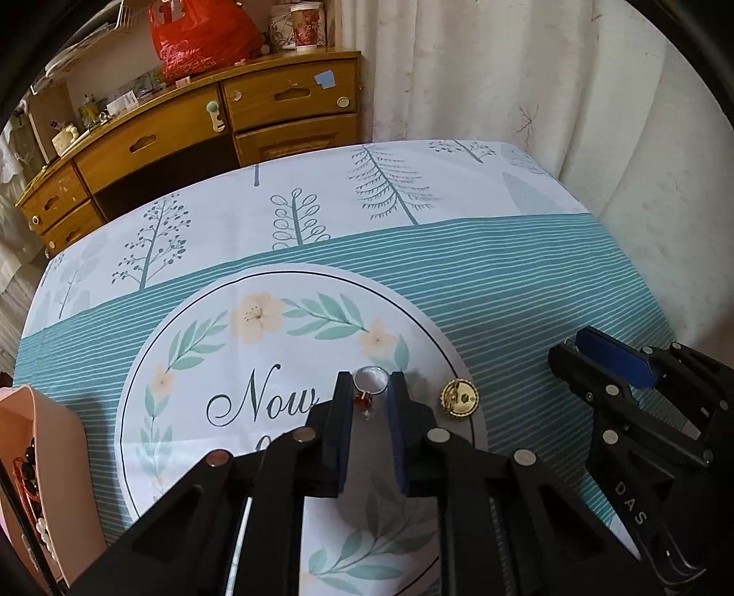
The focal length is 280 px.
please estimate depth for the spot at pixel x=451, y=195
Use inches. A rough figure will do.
8 in

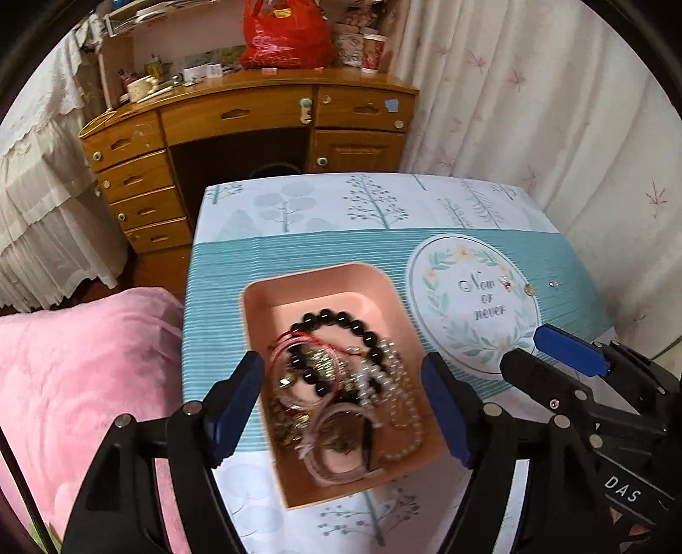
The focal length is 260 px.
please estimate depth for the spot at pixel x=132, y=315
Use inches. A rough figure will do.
14 in

